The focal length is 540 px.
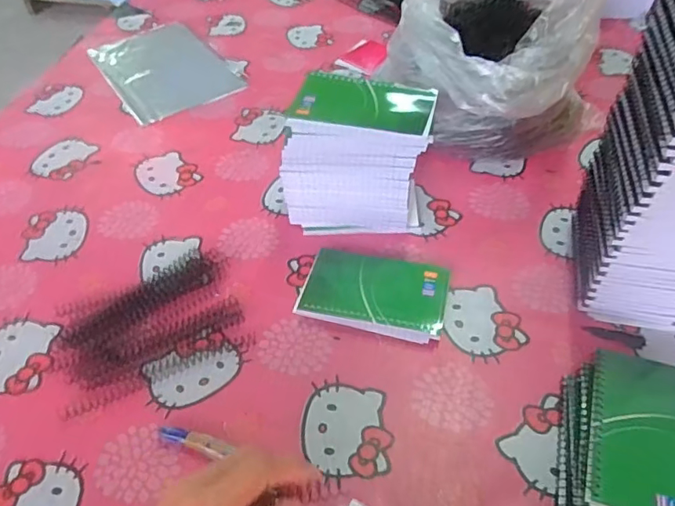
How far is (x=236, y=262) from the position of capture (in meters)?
0.57

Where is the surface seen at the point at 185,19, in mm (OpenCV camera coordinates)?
(-281, -430, 997)

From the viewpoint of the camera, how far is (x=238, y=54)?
0.89 meters

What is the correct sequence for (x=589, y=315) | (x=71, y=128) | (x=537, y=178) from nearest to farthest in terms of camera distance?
(x=589, y=315) < (x=537, y=178) < (x=71, y=128)

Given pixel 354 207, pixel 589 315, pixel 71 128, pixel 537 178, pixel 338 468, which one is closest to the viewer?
pixel 338 468

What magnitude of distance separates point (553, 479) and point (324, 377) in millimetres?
202

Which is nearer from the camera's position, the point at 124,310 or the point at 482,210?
the point at 124,310

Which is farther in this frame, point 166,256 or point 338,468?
point 166,256

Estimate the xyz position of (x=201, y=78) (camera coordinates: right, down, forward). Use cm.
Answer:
(-21.2, -27.3, 84.6)

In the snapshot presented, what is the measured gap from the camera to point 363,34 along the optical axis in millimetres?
920

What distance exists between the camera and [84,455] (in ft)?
1.46

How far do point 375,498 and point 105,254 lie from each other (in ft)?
1.25

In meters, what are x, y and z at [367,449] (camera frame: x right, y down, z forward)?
(0.024, 0.161, 0.441)

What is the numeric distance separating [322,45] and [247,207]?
41.0cm

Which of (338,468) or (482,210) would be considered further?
(482,210)

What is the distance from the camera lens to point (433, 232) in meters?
0.60

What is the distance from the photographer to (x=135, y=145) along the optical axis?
734mm

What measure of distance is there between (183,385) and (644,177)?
415 millimetres

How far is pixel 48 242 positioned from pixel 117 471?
0.30 meters

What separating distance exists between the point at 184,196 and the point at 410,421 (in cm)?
38.4

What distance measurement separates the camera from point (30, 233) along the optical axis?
2.038 ft

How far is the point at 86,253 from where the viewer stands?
23.58 inches

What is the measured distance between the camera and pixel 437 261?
575 millimetres
